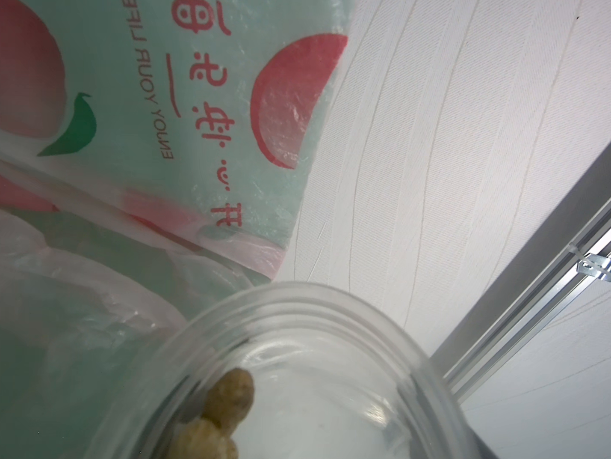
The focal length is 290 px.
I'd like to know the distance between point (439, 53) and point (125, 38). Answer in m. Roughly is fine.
About 0.36 m apart.
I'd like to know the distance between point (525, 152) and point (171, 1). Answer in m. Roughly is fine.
About 0.41 m apart.
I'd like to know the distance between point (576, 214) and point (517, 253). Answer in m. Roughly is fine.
About 0.08 m apart.
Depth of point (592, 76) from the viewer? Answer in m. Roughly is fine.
Point (592, 76) sits about 0.32 m away.
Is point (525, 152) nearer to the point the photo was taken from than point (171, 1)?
no
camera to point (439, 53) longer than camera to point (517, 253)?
no
